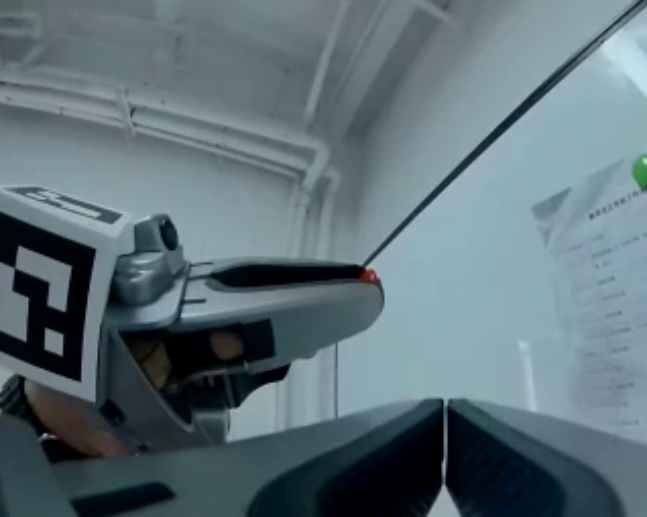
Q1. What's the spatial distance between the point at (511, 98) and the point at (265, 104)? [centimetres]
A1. 196.1cm.

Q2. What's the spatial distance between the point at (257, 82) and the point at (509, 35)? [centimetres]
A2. 201.7cm.

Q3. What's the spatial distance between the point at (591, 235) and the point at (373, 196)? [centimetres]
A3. 195.7cm.

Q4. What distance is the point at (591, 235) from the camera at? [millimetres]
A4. 216mm.

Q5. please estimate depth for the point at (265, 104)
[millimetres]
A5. 2345mm.

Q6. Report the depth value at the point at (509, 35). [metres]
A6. 0.903m.

